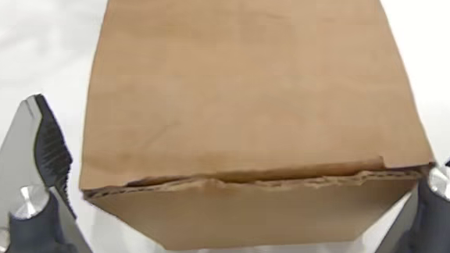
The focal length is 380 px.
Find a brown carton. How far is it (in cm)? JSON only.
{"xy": [251, 108], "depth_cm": 9.3}
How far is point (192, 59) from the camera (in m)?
0.097
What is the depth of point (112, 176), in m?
0.086
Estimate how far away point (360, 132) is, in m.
0.089
